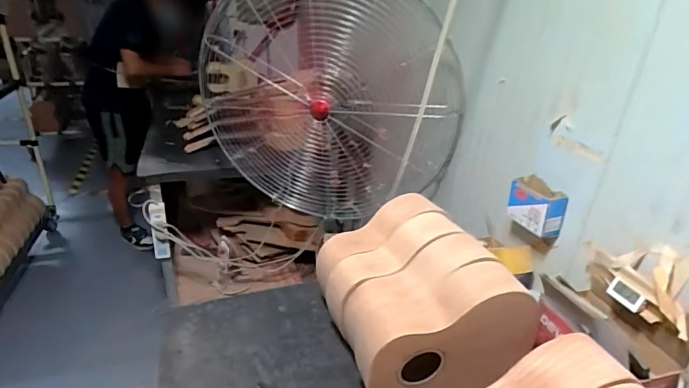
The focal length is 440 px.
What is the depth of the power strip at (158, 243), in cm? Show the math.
Opposite edges: (155, 202), (163, 259)
True span ≈ 21.6 cm
Span in pixels = √((163 − 155)² + (259 − 202)²) = 58 px
Distance from the camera = focal length × true span / span in pixels = 440 × 21.6 / 58 = 163.9 cm
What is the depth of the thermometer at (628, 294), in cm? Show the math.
Opposite edges: (610, 283), (641, 309)
True span ≈ 6.8 cm
Span in pixels = √((641 − 610)² + (309 − 283)²) = 40 px
Distance from the camera = focal length × true span / span in pixels = 440 × 6.8 / 40 = 74.8 cm
